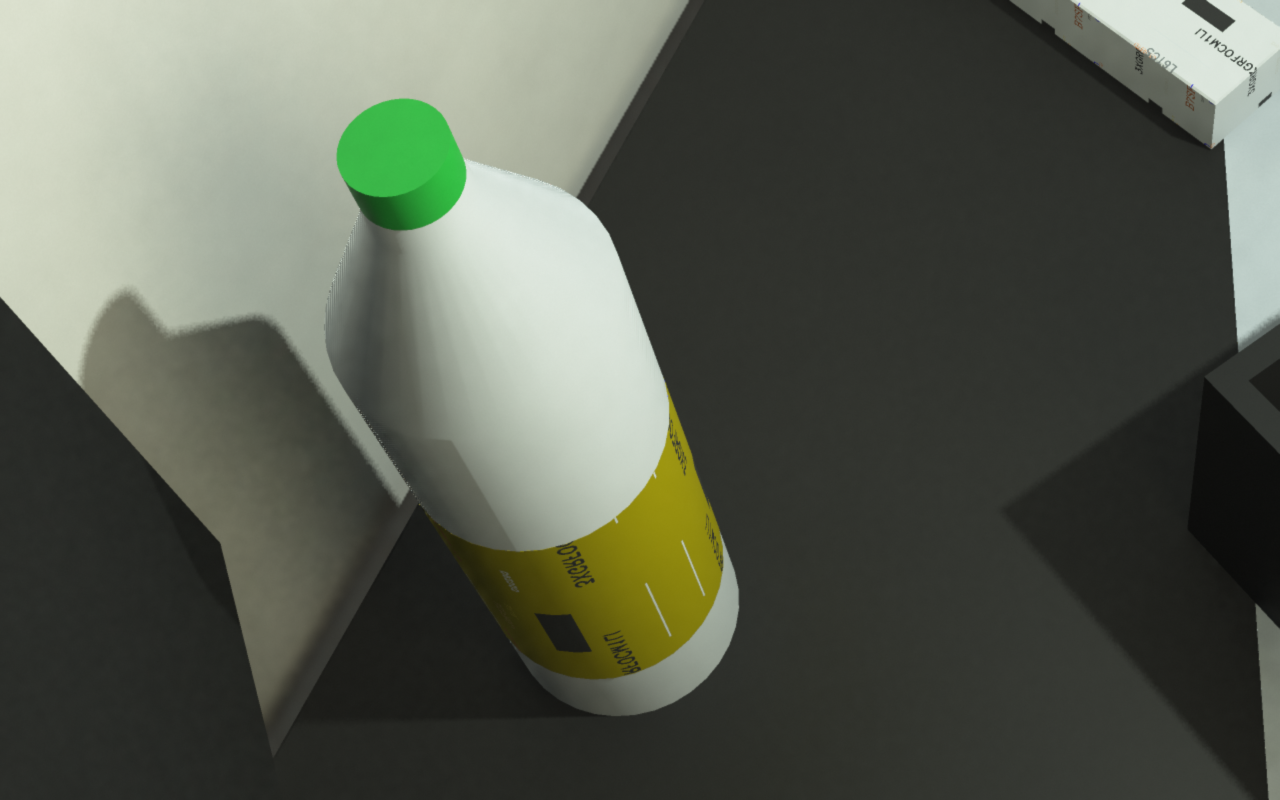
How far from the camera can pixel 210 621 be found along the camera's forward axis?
67.3 cm

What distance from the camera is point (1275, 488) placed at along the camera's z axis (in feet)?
2.194

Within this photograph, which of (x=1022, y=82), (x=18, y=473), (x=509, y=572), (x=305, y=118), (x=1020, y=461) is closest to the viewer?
(x=18, y=473)

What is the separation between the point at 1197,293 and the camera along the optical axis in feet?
2.671

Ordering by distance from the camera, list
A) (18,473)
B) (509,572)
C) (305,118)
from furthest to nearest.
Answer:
(305,118), (509,572), (18,473)

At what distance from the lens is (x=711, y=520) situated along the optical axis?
2.402 feet

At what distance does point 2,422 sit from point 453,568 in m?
0.300

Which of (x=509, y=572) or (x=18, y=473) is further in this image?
(x=509, y=572)

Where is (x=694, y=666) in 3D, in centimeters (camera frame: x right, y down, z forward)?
(2.0, 9.8, 76.2)

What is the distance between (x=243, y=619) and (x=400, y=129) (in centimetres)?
30.5

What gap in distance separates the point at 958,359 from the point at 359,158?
0.356 m

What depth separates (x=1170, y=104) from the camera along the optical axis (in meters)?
0.843

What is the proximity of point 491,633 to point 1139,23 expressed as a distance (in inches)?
14.02

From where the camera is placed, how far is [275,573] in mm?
789

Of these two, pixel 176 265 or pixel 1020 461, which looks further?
pixel 1020 461

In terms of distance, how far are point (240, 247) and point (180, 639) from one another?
0.460ft

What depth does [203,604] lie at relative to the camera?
67.2 cm

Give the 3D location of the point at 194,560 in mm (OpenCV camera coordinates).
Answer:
(-146, 53, 682)

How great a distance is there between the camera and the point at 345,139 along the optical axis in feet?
1.742

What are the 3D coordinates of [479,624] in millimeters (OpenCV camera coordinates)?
(-62, 87, 805)

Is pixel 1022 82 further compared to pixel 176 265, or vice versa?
pixel 1022 82

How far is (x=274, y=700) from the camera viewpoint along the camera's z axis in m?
0.822

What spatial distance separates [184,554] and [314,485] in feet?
0.410
